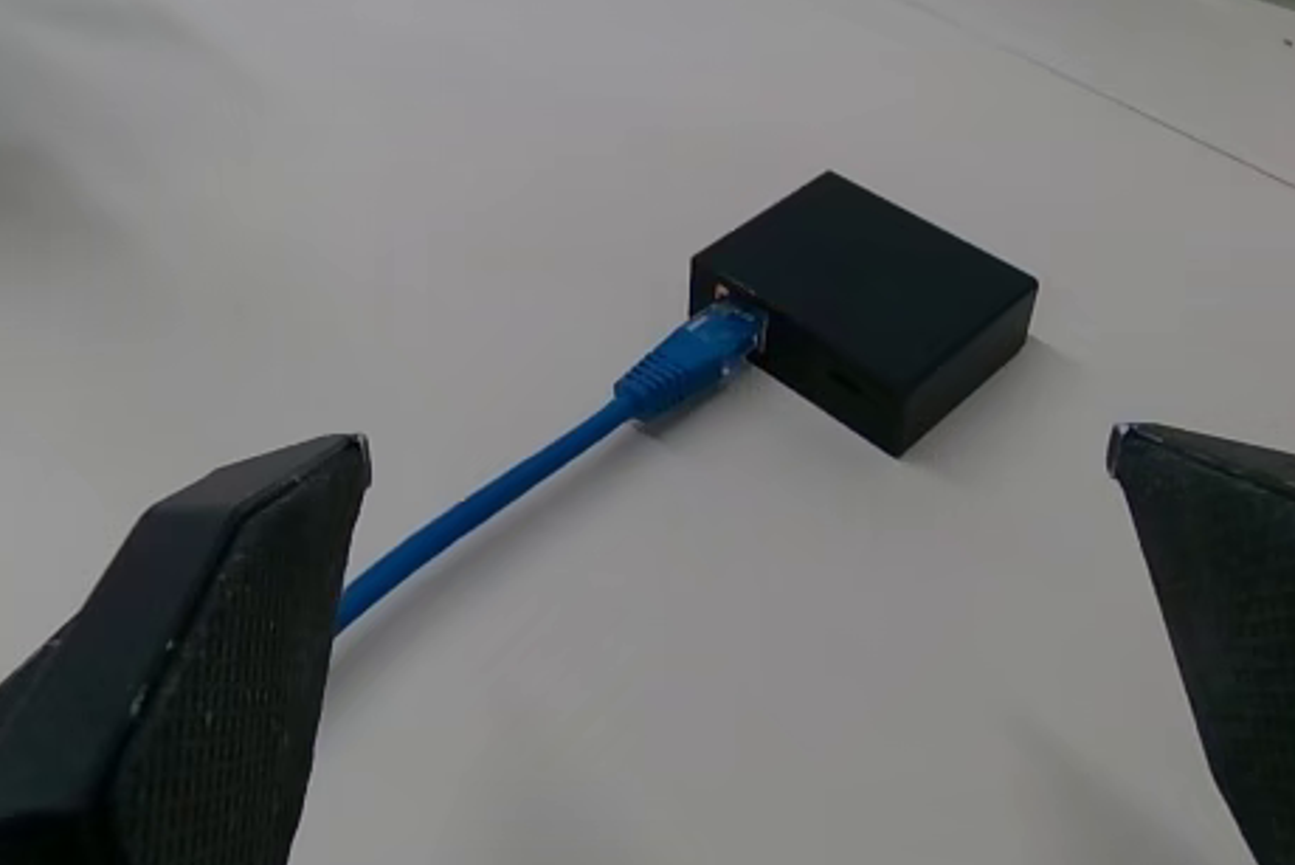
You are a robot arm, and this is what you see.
Before I pick it up, is the small black box wider than 0.09 meters? Write 1 for yes and 0 for no.
=> 0
